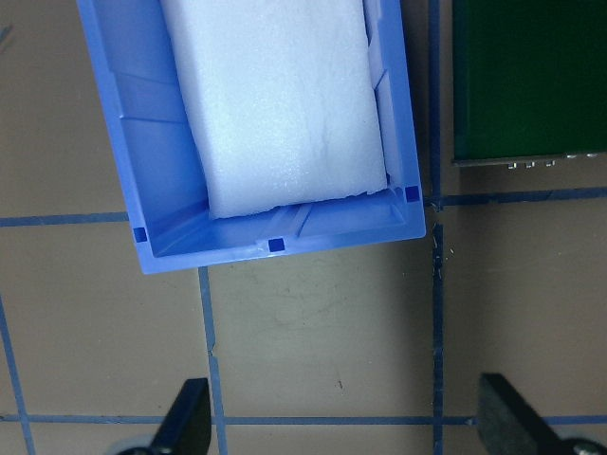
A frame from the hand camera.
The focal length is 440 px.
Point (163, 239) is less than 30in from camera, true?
Yes
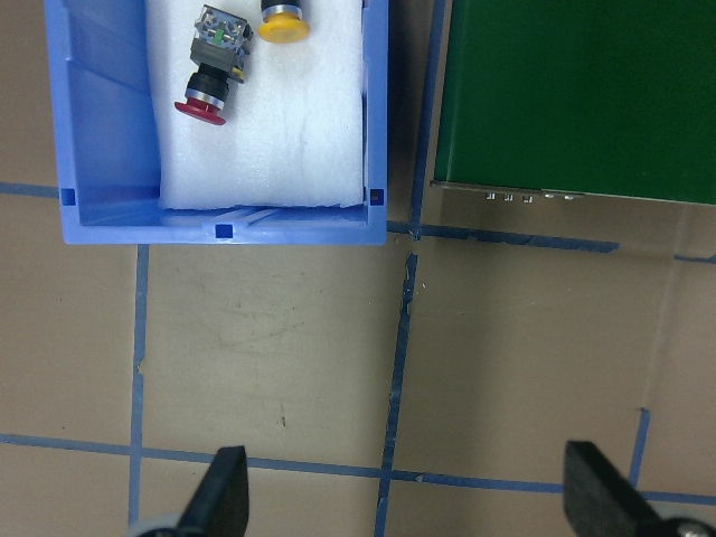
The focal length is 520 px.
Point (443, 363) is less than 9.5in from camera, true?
No
